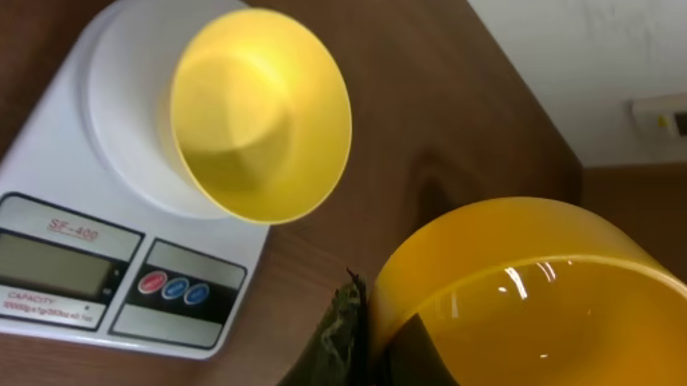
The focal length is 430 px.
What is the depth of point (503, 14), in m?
0.601
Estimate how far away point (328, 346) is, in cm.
6.6
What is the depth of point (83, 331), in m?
0.226
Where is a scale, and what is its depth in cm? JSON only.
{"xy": [106, 261], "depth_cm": 23.2}
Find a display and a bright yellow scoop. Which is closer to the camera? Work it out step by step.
Display: pixel (26, 262), depth ≈ 20.8 cm
Bright yellow scoop: pixel (260, 107), depth ≈ 28.6 cm
Comparison: 20.8 < 28.6
Closer: display
